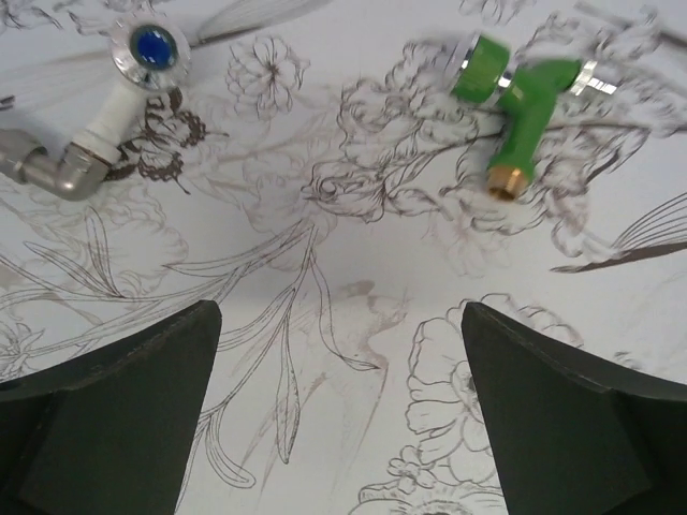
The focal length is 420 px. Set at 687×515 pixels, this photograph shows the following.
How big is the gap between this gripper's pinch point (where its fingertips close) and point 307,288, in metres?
0.100

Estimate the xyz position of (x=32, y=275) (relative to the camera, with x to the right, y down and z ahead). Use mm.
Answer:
(-186, 10, 249)

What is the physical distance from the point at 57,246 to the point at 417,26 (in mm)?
275

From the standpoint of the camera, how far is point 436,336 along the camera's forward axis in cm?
24.3

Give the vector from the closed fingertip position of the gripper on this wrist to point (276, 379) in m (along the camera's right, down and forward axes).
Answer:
(-0.032, 0.050, 0.087)

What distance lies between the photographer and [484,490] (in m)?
0.225

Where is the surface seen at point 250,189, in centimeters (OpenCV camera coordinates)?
(-5.8, -4.3, 26.2)

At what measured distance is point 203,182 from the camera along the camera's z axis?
0.263 meters

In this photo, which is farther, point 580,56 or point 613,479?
point 580,56

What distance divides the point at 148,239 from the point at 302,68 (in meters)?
0.150

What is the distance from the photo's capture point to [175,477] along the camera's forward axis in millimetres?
113

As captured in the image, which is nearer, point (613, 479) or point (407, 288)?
point (613, 479)

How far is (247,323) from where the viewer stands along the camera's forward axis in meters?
0.244

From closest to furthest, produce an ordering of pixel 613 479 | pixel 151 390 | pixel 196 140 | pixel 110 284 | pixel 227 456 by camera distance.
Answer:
pixel 613 479 < pixel 151 390 < pixel 227 456 < pixel 110 284 < pixel 196 140

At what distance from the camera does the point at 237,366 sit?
239 mm

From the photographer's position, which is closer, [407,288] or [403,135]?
[407,288]

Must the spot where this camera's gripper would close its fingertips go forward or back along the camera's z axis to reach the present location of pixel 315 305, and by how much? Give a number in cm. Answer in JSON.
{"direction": "forward", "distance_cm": 9.7}

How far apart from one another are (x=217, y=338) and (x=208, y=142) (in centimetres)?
16.3

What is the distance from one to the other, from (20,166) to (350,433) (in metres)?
0.239

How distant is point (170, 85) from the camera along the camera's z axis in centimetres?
21.7

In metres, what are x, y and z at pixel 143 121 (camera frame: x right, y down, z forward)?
(-0.131, -0.089, 0.271)

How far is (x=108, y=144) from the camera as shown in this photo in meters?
0.249

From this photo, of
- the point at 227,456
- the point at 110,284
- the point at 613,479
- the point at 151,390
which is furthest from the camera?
the point at 110,284

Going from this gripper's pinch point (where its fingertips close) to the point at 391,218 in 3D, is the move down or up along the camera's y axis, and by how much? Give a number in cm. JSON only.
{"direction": "up", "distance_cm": 4.3}

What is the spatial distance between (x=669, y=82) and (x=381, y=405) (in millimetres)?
287

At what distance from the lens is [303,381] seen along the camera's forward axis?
23.7 cm

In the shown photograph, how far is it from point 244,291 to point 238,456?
91mm
